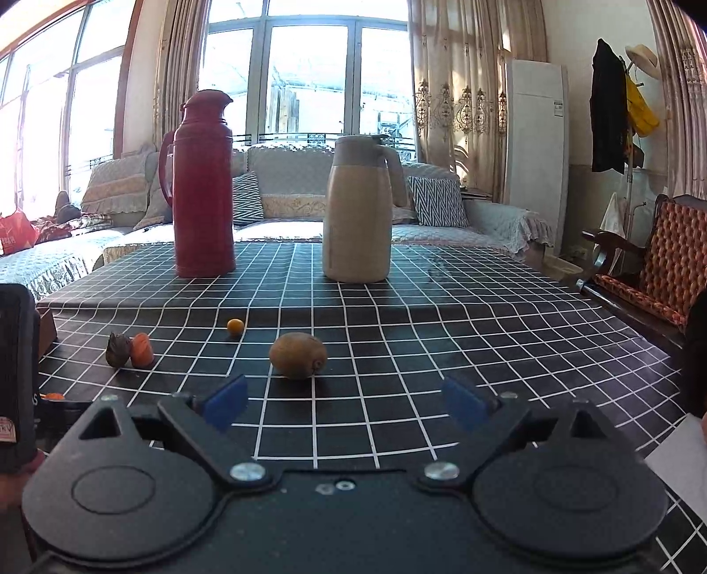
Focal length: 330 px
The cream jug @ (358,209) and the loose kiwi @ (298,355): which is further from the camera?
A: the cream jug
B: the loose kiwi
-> A
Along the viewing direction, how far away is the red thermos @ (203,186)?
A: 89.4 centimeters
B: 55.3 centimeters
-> B
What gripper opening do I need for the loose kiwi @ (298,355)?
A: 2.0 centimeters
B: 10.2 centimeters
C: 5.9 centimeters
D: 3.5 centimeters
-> C
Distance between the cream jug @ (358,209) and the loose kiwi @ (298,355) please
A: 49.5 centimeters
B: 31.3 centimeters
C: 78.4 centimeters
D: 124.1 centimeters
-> B
